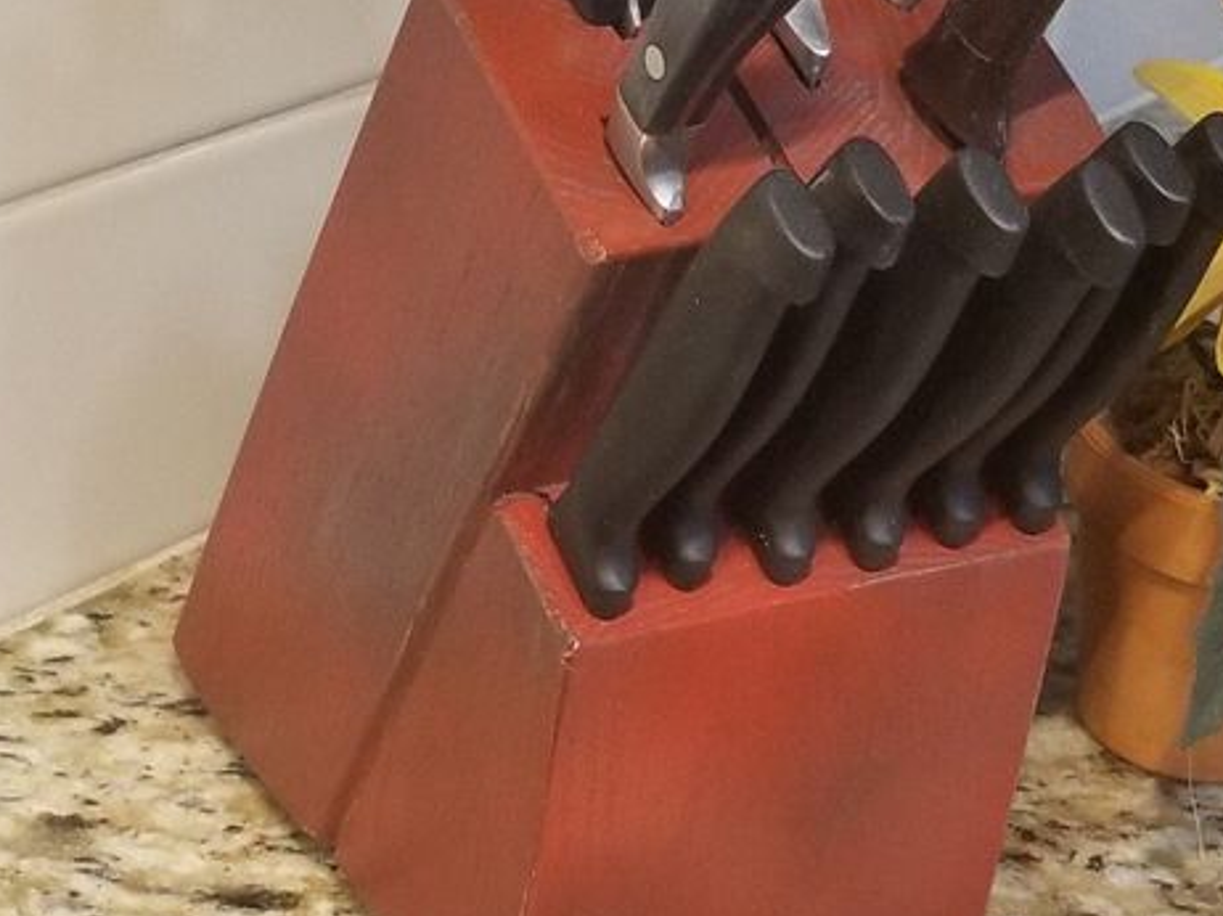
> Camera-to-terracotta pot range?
0.916 m.
